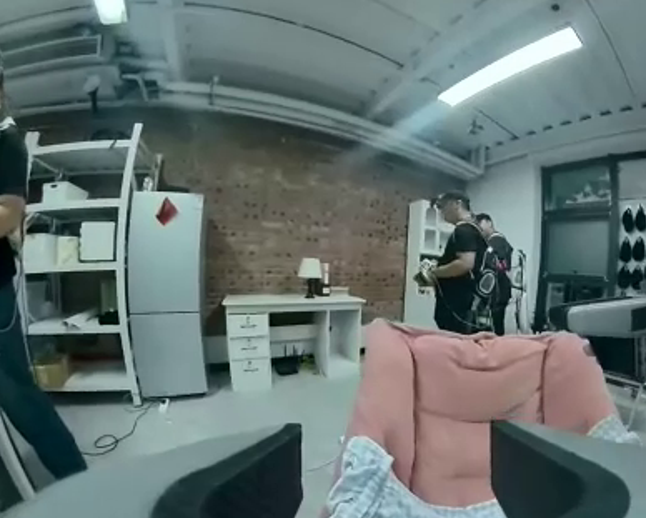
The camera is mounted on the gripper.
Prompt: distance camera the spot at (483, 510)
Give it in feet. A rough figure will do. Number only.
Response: 1

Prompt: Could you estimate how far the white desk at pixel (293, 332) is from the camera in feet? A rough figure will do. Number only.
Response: 8

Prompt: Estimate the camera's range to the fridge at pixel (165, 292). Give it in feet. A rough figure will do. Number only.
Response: 6

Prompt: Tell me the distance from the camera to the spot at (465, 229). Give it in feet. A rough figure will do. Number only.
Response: 5

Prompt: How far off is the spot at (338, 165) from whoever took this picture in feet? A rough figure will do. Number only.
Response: 9

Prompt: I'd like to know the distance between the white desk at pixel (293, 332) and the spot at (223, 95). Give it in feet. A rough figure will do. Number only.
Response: 8

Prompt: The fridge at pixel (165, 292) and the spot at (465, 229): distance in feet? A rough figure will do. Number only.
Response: 7

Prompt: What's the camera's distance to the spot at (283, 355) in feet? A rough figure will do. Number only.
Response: 8

